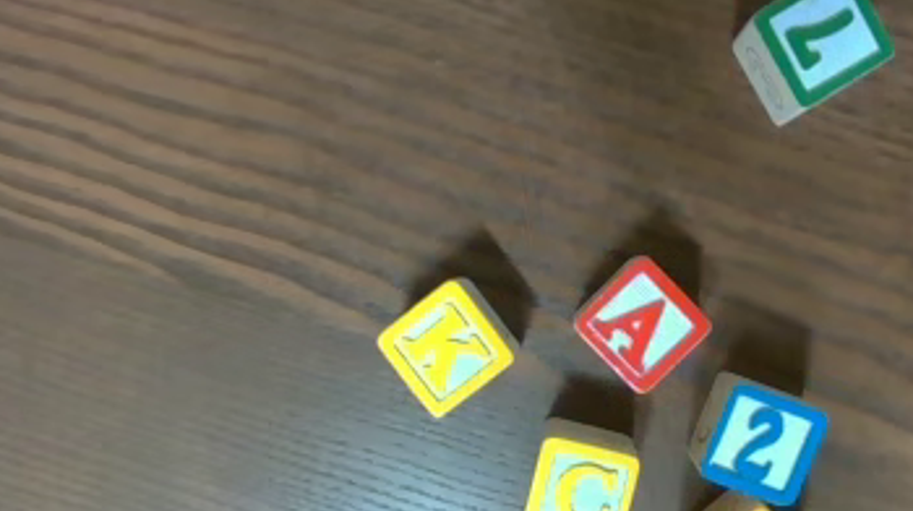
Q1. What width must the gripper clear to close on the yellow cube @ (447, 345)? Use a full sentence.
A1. The physical width of the yellow cube @ (447, 345) comes out to 0.033 meters.

